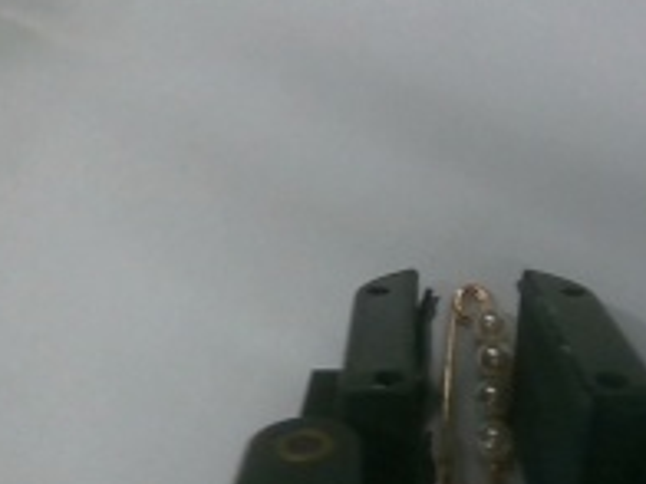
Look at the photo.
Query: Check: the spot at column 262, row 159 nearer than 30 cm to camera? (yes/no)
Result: yes
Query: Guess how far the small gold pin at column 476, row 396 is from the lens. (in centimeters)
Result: 8.9 cm
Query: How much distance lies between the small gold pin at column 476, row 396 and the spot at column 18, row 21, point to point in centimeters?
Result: 12.6 cm
